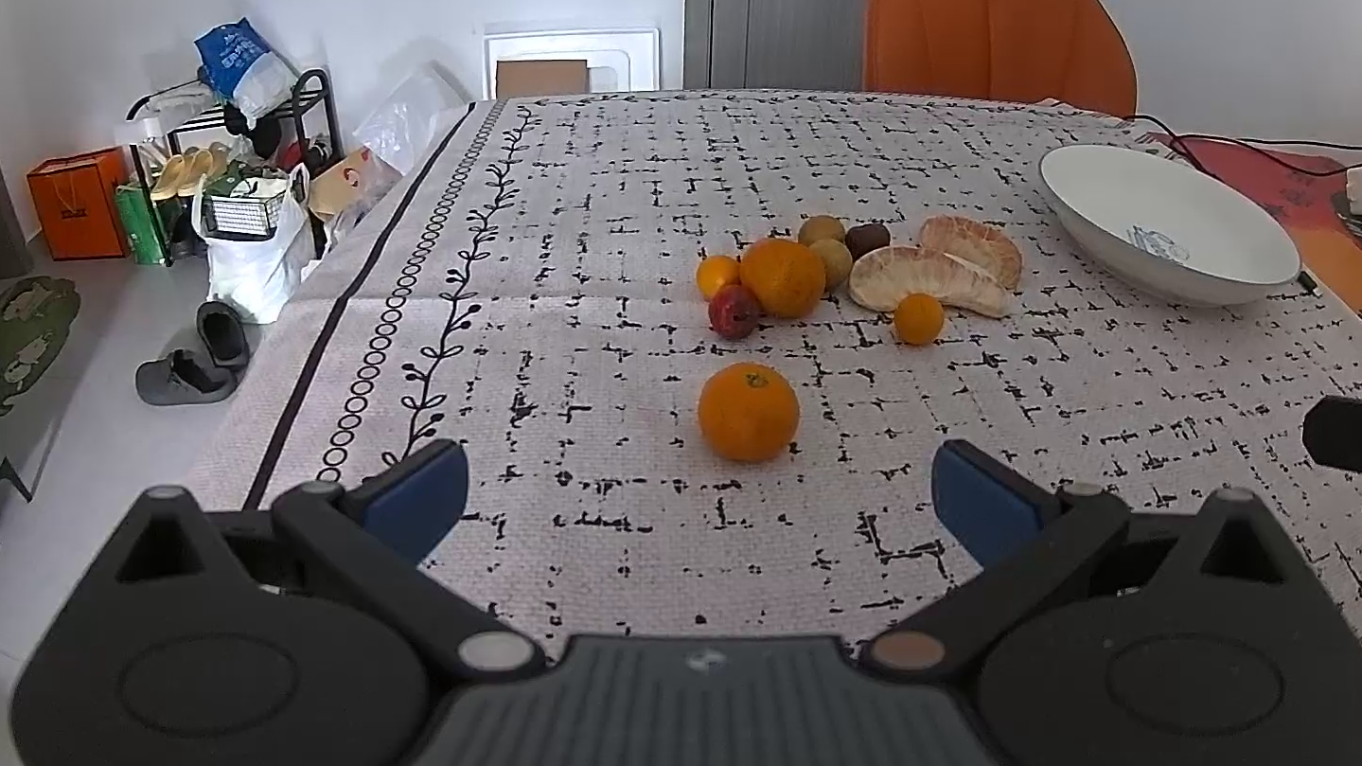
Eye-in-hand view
Q1. Tell me the width of the lone orange at (747, 412) in the real world.
(1) 66 mm
(2) 38 mm
(3) 13 mm
(4) 22 mm
A1. 2

Q2. Estimate how far from the lens the orange chair at (996, 28) is.
(1) 925 mm
(2) 250 mm
(3) 481 mm
A2. 1

Q3. How far is the dark fruit at (868, 239) from the empty white bowl at (1171, 222)?
(1) 267 mm
(2) 1149 mm
(3) 554 mm
(4) 2383 mm
A3. 1

Q4. How long would a straight line from the small tangerine at (917, 317) to the orange chair at (996, 28) be?
(1) 215 mm
(2) 411 mm
(3) 784 mm
A4. 3

Q5. Compare the small red fruit at (733, 310) with the rack at (334, 115): which one is closer to the camera?
(1) the rack
(2) the small red fruit
A5. 2

